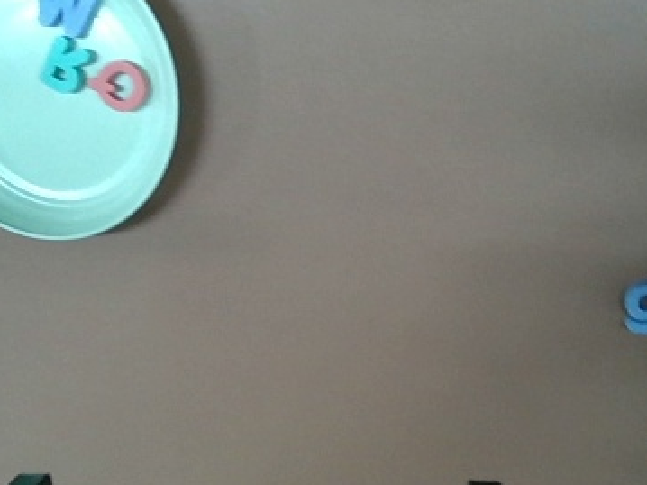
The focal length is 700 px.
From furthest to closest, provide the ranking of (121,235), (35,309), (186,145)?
(35,309), (121,235), (186,145)

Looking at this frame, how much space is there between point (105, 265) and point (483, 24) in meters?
0.306

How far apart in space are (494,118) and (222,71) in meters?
0.173

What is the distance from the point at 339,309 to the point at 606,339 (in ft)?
0.579

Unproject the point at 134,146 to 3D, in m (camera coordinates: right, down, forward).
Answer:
(-0.127, -0.064, 0.464)

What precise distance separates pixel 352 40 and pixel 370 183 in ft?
0.293

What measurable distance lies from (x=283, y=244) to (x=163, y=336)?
4.78 inches

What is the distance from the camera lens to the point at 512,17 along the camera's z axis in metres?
0.409

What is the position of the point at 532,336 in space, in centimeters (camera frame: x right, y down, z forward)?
(13.9, 6.2, 46.7)

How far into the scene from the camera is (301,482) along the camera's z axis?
53.5cm

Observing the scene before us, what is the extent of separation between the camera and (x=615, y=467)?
486 mm

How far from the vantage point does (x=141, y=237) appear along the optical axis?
493 millimetres

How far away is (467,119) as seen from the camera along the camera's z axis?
431 millimetres

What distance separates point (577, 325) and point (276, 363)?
0.208 metres

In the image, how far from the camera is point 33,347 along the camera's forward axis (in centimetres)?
54.0

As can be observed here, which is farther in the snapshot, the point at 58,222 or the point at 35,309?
the point at 35,309

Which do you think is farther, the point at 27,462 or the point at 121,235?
the point at 27,462

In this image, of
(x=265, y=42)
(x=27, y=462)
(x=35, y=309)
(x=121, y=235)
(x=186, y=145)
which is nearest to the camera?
(x=265, y=42)

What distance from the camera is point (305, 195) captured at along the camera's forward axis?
18.22 inches

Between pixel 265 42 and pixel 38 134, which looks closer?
pixel 265 42

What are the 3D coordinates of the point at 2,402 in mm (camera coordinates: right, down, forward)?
(-264, 132, 563)

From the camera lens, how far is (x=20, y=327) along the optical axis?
21.12 inches

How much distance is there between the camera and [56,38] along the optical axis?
0.447 m
